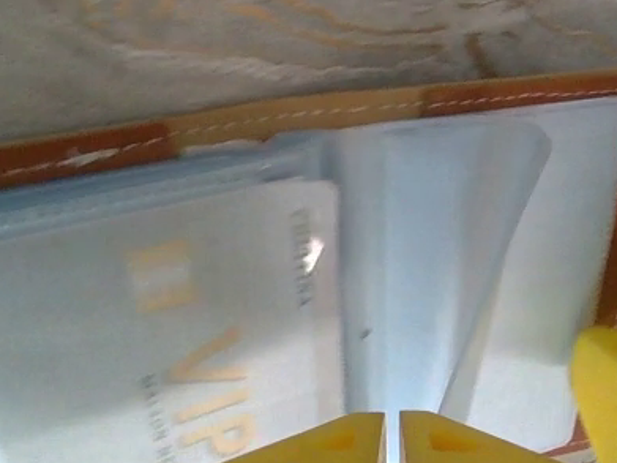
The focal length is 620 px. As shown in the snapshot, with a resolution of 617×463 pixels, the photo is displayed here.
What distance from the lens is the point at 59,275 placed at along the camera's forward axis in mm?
87

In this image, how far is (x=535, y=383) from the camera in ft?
0.466

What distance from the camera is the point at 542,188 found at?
118mm

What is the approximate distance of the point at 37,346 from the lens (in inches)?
3.57

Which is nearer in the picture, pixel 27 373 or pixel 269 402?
pixel 27 373

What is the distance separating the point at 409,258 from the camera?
0.376 ft

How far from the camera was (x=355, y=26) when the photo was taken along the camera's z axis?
4.09 inches

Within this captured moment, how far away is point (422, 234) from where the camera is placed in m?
0.114

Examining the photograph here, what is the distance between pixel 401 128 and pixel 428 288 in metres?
0.033

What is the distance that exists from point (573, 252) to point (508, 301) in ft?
0.057

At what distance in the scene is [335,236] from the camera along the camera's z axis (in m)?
0.104

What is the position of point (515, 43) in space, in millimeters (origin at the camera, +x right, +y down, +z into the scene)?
(42, -38, 120)

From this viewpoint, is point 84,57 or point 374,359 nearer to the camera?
point 84,57

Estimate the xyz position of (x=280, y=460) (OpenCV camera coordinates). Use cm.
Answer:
(-0.3, 2.7, 7.5)

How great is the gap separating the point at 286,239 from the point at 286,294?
1.0 centimetres

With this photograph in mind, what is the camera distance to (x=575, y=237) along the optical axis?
125 mm

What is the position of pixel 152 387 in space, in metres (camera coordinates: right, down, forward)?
(-0.024, 0.024, 0.101)

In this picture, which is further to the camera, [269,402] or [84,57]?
[269,402]

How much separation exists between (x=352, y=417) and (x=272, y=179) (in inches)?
1.45
